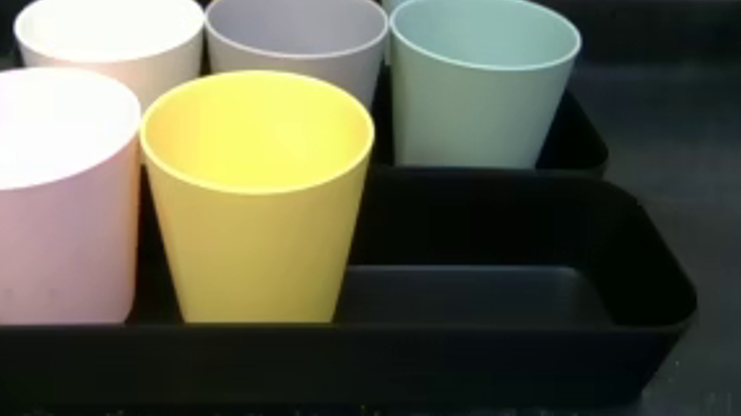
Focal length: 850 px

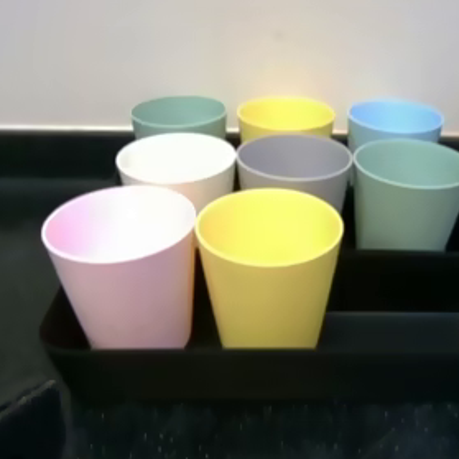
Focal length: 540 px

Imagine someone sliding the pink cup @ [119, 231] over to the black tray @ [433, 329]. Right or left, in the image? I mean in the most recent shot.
right
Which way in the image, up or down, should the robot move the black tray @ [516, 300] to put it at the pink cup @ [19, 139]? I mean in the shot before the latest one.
up
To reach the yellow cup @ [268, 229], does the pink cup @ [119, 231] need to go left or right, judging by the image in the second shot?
right
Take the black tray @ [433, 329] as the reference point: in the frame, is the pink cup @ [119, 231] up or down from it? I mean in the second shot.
up
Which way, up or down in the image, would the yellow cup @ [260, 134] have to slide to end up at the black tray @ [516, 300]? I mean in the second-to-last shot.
down
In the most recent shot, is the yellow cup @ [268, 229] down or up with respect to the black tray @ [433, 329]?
up
